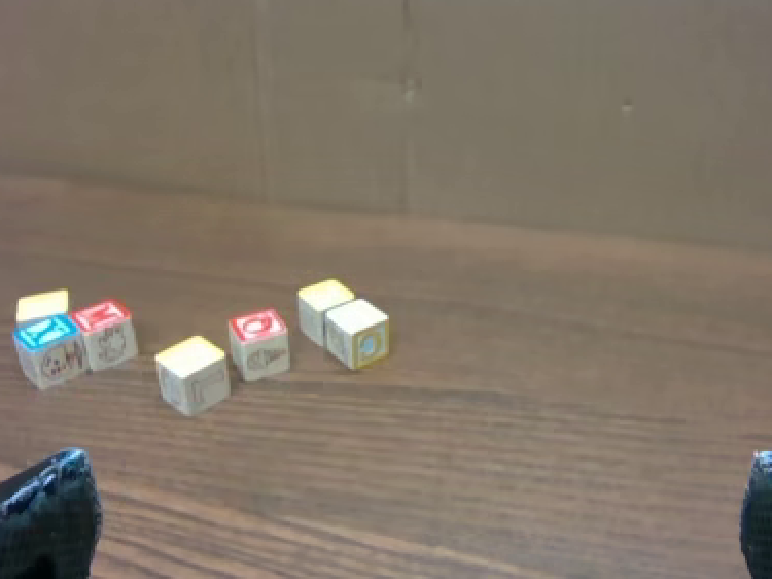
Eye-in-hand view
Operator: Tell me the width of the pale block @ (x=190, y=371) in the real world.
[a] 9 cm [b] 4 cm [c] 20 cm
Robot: b
